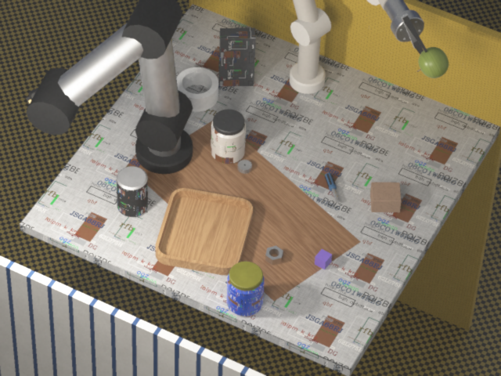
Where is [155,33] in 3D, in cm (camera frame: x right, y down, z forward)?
(-21.7, -35.3, 491.6)

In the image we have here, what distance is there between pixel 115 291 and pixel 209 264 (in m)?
1.09

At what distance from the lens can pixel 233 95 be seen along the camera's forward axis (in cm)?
544.9

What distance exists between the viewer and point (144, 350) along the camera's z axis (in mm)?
4818

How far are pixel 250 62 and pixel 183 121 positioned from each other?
1.000ft

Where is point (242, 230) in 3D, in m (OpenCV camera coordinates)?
(-0.020, 0.102, 5.160)

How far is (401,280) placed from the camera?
200.00 inches

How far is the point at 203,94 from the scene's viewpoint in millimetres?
5384

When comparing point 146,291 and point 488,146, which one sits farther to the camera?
point 146,291

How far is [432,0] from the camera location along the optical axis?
6903 millimetres

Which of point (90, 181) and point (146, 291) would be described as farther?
point (146, 291)

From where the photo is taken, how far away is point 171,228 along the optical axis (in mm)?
5159

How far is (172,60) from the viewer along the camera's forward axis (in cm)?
505.3

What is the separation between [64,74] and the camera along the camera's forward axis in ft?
16.42

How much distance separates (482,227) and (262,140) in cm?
72.2

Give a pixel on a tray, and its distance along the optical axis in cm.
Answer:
(203, 231), 515.5 cm

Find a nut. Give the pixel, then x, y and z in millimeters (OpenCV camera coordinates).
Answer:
[274,251], at (57, 151, 5114)

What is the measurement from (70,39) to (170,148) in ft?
5.34
